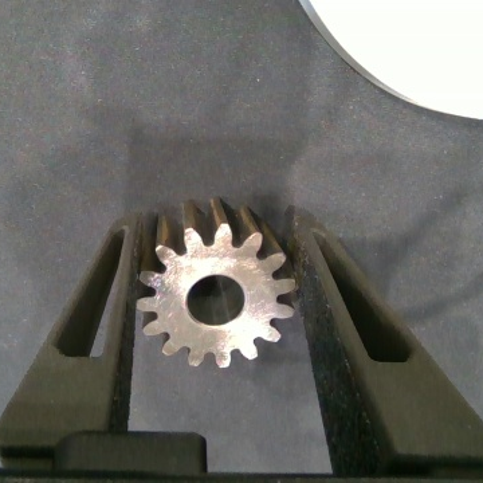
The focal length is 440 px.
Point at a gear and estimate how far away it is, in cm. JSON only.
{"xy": [219, 263], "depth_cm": 11.6}
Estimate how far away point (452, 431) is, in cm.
6.4
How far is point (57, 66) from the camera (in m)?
0.11
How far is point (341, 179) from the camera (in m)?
0.13
